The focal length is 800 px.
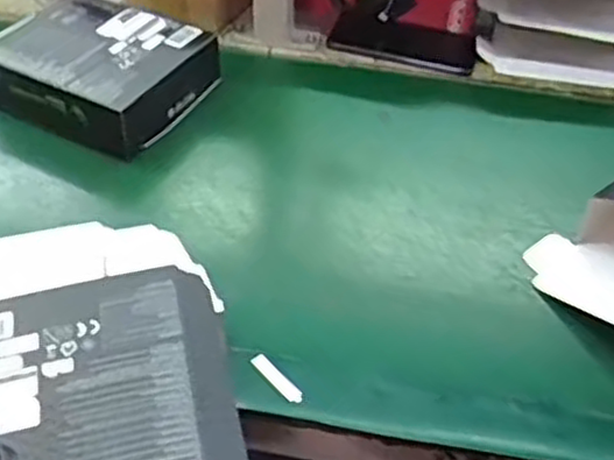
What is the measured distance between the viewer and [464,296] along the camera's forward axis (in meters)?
0.678

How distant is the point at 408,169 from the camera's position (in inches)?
30.52

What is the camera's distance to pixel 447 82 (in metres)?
0.890

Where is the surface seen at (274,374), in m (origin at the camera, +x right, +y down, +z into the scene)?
(-0.024, 0.106, 0.587)

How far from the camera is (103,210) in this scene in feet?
2.442

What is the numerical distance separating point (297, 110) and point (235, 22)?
0.143m

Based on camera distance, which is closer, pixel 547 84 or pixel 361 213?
pixel 361 213

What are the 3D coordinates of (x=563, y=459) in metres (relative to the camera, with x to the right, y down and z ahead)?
(0.172, 0.154, 0.531)

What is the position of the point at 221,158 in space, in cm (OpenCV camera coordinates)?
(-8.4, -7.0, 79.8)

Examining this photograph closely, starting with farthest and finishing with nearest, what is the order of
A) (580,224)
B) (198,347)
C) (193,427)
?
(580,224)
(198,347)
(193,427)

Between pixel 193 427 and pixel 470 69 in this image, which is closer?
pixel 193 427

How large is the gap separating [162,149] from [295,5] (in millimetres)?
250

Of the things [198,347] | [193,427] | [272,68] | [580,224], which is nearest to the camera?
[193,427]

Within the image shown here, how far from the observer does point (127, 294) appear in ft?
1.828

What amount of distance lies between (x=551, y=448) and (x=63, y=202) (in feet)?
1.545

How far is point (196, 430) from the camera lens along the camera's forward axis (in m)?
0.487

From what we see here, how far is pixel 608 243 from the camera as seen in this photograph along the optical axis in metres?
0.688

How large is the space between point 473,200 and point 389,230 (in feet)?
0.295

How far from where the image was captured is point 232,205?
0.738m

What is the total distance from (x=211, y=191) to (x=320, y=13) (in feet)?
1.061

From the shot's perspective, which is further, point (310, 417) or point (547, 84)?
point (547, 84)

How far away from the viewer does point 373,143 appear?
0.811 m
